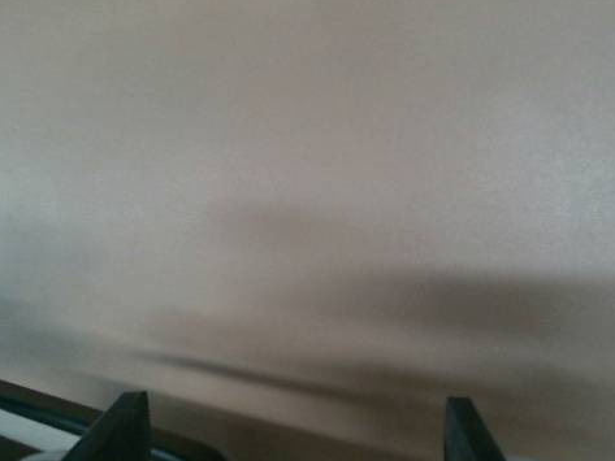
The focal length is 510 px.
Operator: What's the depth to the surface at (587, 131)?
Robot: Depth: 25.5cm.
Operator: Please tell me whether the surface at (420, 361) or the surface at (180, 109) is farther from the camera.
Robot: The farther one is the surface at (180, 109).
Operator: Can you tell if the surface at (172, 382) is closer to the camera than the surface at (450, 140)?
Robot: No
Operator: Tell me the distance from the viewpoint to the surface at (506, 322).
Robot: It's 27.2cm away.
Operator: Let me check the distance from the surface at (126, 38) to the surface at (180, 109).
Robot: That's roughly 8.6cm.
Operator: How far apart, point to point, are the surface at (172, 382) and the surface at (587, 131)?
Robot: That's roughly 32.3cm.
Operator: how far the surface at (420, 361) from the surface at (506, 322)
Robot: Roughly 5.5cm in a straight line.
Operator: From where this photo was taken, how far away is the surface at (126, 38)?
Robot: 41.2cm, roughly.
